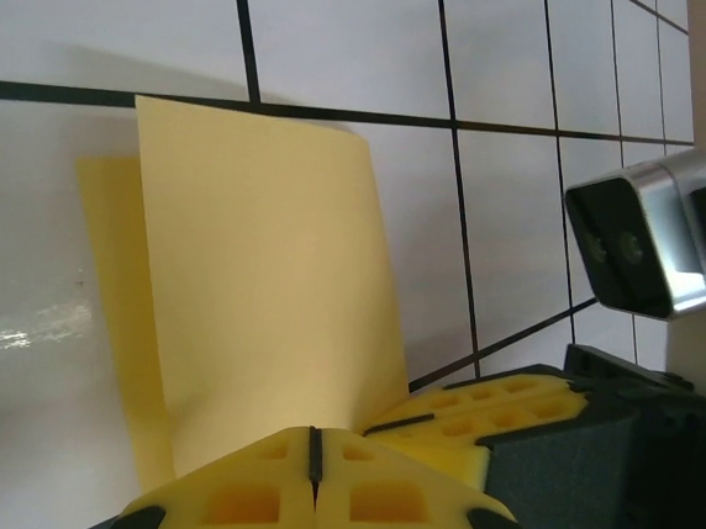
Are the gripper fingertips closer than 0.03 m to the yellow paper located at <277, 312>? (yes/no)
Answer:
no
